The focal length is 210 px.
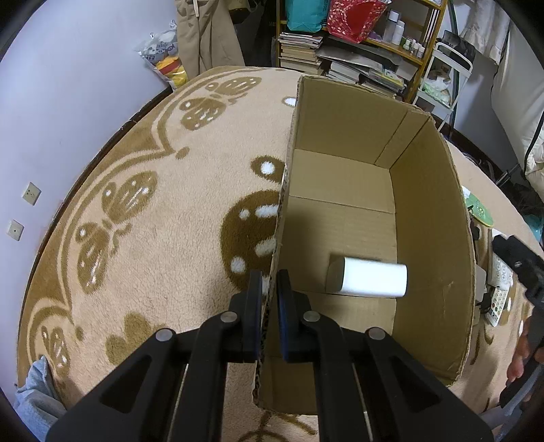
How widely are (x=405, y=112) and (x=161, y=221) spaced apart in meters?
0.291

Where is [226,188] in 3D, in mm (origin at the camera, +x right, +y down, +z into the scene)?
(-49, -38, 237)

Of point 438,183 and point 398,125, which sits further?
point 398,125

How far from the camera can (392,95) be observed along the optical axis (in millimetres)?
748

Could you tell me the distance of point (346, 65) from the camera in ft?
2.357

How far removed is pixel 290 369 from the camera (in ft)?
0.522

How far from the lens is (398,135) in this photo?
7.28 inches

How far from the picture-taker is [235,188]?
237 mm

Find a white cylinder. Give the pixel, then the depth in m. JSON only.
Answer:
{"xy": [372, 281], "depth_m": 0.145}

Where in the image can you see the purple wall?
[51,102]

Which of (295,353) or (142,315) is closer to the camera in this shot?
(295,353)

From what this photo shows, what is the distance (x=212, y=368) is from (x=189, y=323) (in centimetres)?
15.2

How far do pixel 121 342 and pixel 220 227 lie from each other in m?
0.182

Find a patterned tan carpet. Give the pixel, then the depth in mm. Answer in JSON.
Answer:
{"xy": [136, 218], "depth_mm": 229}

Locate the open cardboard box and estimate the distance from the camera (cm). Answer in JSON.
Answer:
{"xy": [343, 129], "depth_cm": 20.2}

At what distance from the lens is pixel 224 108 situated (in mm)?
310

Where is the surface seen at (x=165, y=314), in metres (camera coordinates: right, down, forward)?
(-0.107, 0.095, 0.181)

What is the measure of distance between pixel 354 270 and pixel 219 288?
124 millimetres

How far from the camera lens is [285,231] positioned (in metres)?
0.213

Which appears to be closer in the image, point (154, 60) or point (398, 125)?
point (398, 125)

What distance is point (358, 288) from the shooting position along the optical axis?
14.5cm
